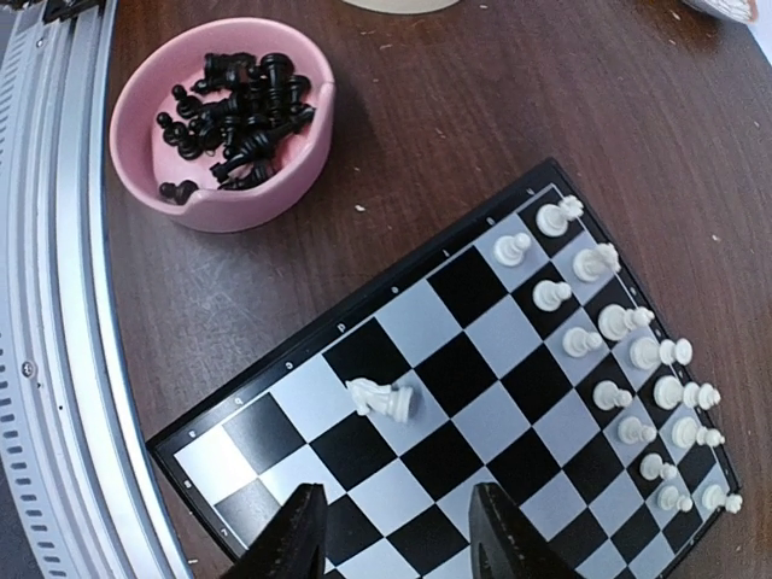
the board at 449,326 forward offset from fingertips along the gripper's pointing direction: 11.3 cm.
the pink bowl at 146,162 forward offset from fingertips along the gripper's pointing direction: 15.1 cm.
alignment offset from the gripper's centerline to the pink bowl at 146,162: Left: 14.6 cm, up: 7.2 cm.
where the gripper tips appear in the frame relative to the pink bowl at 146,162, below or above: Below.
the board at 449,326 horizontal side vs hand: Right.
